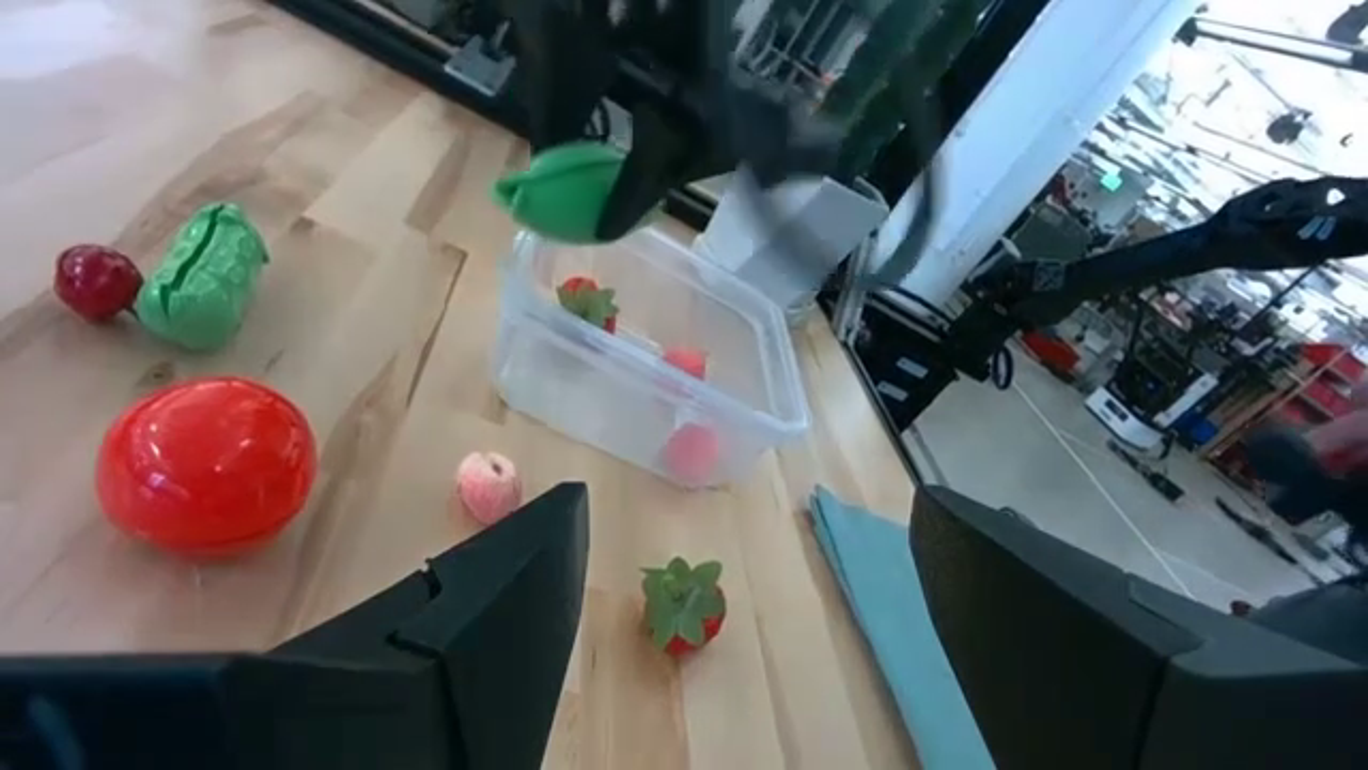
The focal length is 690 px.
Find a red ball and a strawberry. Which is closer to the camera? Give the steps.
Red ball: pixel (206, 460), depth: about 19.4 cm
Strawberry: pixel (682, 602), depth: about 28.4 cm
Depths: 19.4 < 28.4
Closer: red ball
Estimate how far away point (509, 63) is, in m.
0.74
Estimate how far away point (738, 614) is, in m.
0.33
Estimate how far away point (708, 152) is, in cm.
29.0
